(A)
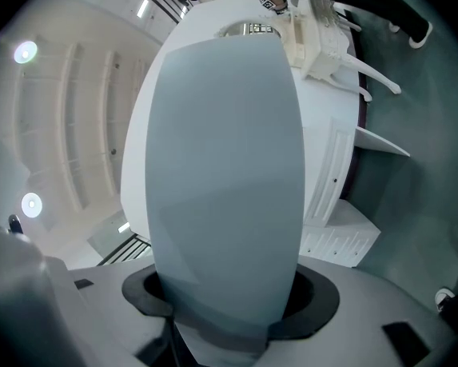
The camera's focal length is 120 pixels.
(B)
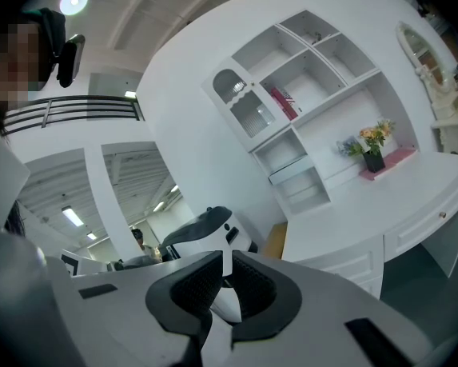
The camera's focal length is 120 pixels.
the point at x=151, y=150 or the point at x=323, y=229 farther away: The point at x=151, y=150
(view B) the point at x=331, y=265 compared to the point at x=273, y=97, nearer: The point at x=331, y=265
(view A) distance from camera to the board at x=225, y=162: 0.06 metres
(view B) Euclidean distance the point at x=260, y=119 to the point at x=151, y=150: 1.97 metres
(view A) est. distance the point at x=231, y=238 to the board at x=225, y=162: 0.04 metres
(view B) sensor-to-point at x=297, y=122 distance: 0.64 metres
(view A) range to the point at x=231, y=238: 0.06 metres
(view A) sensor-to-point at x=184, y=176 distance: 0.06 metres
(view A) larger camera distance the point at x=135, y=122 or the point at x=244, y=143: The point at x=135, y=122
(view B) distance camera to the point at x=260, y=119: 0.69 metres
